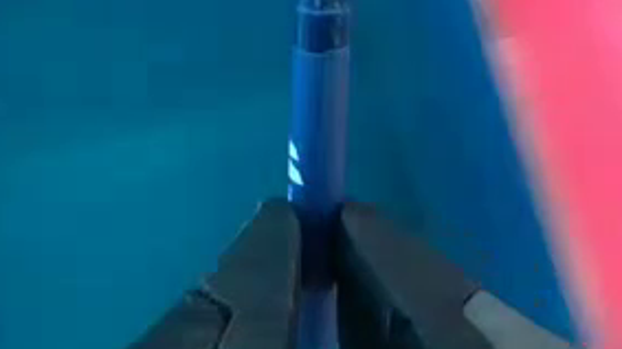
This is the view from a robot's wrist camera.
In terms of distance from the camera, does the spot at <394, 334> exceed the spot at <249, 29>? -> No.
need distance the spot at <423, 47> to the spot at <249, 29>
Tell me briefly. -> Close to 5.8 centimeters.
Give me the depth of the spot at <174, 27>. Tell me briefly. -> I'd say 23.4 centimeters.
